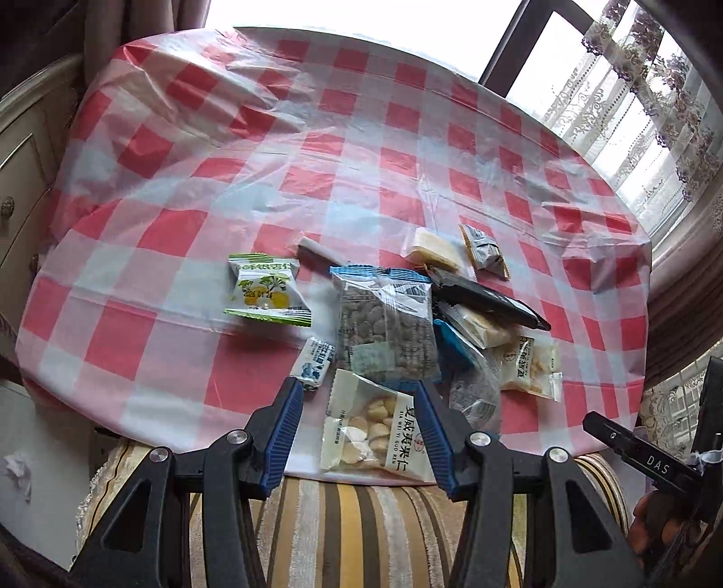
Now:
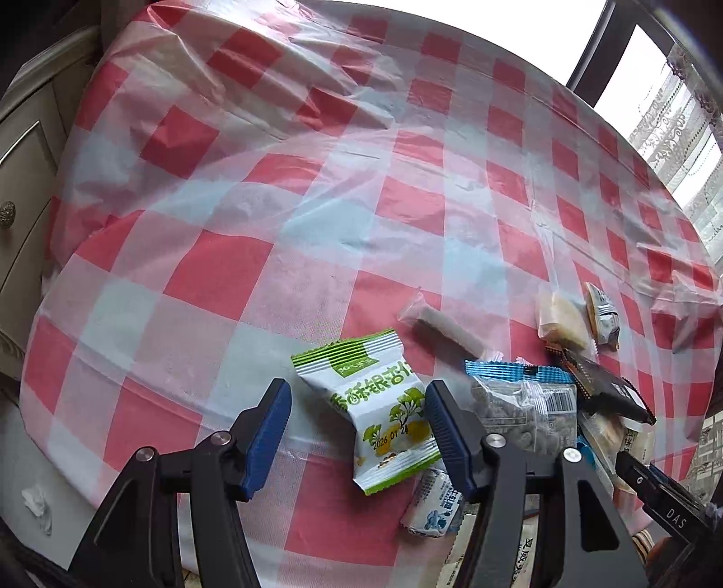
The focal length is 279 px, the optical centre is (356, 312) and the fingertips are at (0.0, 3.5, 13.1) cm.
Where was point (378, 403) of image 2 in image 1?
[256, 273]
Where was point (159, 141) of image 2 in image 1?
[132, 150]
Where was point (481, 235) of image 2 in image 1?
[361, 198]
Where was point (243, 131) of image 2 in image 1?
[191, 142]
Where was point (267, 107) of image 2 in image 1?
[208, 123]
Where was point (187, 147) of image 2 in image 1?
[151, 155]
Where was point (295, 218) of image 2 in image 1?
[223, 196]
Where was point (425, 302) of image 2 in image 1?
[304, 236]
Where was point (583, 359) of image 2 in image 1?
[449, 272]
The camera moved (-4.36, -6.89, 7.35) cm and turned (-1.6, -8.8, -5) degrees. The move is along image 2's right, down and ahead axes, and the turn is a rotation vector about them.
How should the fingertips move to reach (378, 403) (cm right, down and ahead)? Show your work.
Same point in image 1: (256, 273)
Lens distortion: small
With the camera's turn undone = (256, 273) rotated by (1.6, 8.8, 5) degrees = (306, 260)
Shift in y = 260 - 403 = -143 px
Pixels from centre = 260 - 312 = -52 px
Depth = (focal length * move down - pixels from centre * move ahead) / shift = (279 * (-6.89) - (-52) * 7.35) / (-143) = (-1922.31 - (-382.2)) / (-143) = -1540.11 / (-143) = 10.8 cm
Right of the camera: about 0.9 cm
Down from the camera: about 3.7 cm
Offset = (right, down, depth) - fingertips = (0.9, 3.7, 10.8) - (0.0, 3.5, 13.1) = (0.9, 0.2, -2.3) cm
Between the fingers? yes
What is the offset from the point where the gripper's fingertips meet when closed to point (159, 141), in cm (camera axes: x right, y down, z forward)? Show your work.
Same point in image 1: (132, 150)
Lens distortion: too large to triangulate
Depth by eye: about 15.6 cm
Right of the camera: about -16.6 cm
Down from the camera: about -14.4 cm
Offset = (right, down, depth) - fingertips = (-16.6, -14.4, 15.6) - (0.0, 3.5, 13.1) = (-16.6, -17.9, 2.5) cm
Between the fingers? no
